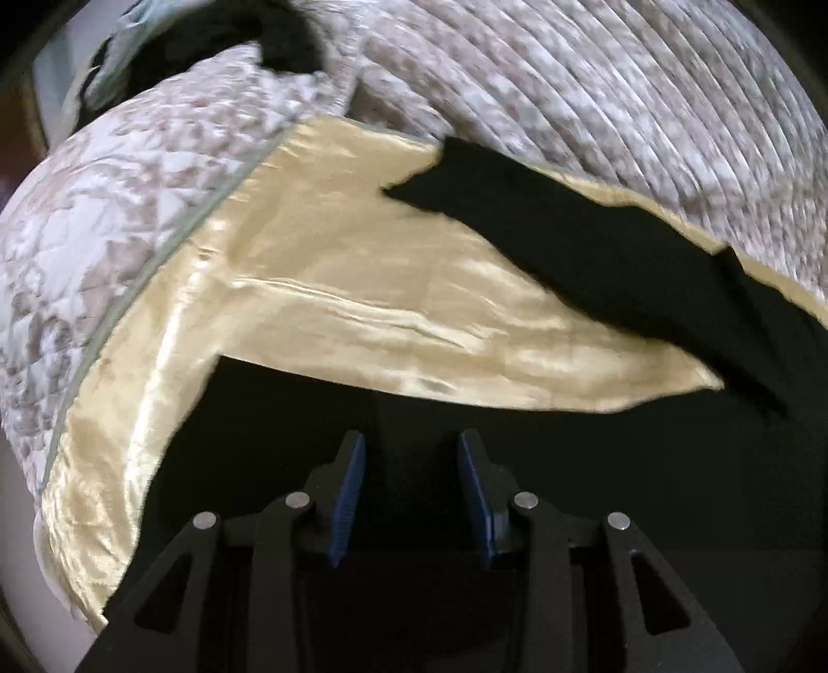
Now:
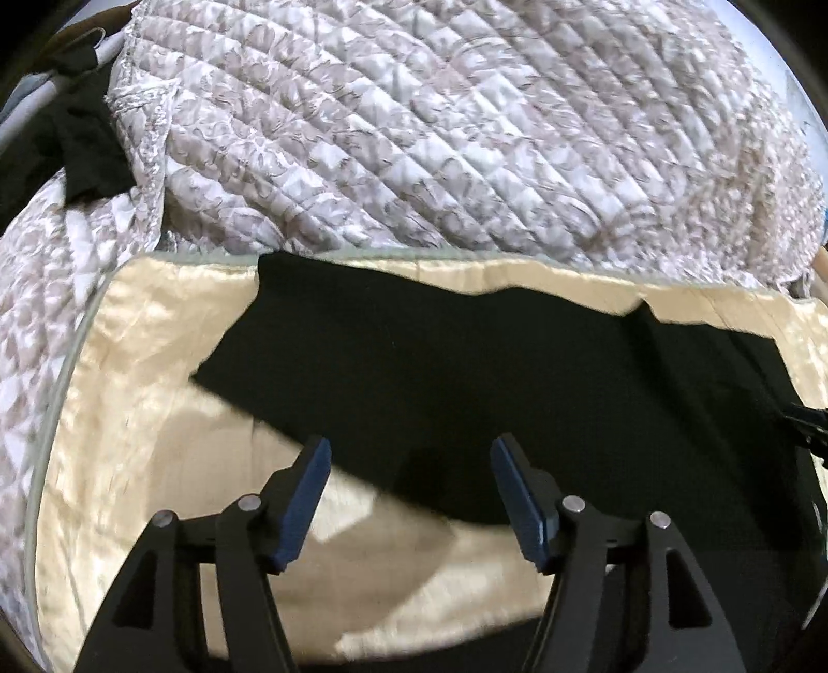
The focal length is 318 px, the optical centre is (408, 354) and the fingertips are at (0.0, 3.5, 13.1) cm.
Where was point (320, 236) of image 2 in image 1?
[486, 140]
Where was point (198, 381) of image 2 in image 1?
[388, 194]
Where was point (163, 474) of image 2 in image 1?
[338, 243]
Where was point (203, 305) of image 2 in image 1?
[385, 158]
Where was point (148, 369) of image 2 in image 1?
[332, 183]
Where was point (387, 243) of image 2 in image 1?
[539, 158]
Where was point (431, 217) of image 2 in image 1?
[574, 148]
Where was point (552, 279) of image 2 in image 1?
[662, 214]
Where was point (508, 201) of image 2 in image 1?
[633, 152]
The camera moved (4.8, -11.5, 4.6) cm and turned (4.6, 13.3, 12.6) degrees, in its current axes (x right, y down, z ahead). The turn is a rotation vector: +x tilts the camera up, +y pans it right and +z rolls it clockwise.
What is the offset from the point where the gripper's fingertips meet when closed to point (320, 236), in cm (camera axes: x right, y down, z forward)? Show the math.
In image 1: (486, 140)
Lens distortion: too large to triangulate
Depth by eye ≈ 27.9 cm
Right of the camera ≈ -8.4 cm
Down from the camera ≈ -11.2 cm
From the fingertips = (right, down, depth) - fingertips = (-8.4, -11.2, 27.9) - (0.0, 3.5, 13.1) = (-8.4, -14.7, 14.8) cm
Between the fingers? no
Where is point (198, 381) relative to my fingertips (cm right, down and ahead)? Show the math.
In image 1: (388, 194)
Lens distortion: too large to triangulate
Depth by eye ≈ 17.9 cm
Right of the camera ≈ -14.1 cm
Down from the camera ≈ 1.8 cm
From the fingertips = (right, down, depth) - fingertips = (-14.1, 1.8, 17.9) - (0.0, 3.5, 13.1) = (-14.1, -1.7, 4.8) cm
Between the fingers? no
